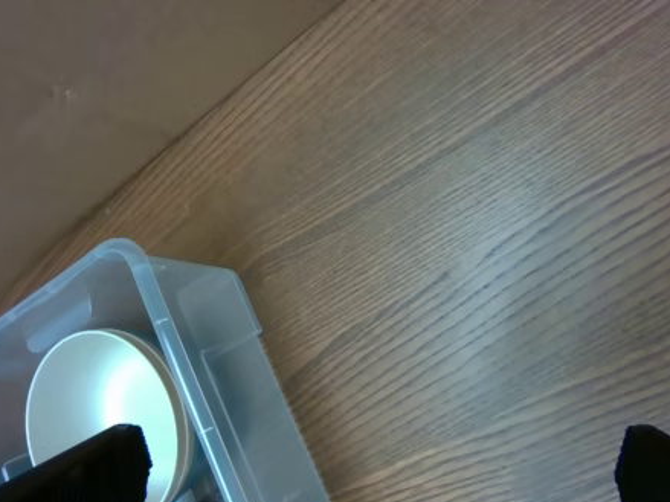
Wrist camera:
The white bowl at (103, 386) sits 17.0 in from the gripper's fingertips.
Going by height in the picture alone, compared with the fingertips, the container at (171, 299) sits higher.
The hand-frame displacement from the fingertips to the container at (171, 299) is 5.8 in to the left, 3.7 in down and 9.5 in forward.
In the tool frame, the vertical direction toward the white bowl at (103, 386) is down.
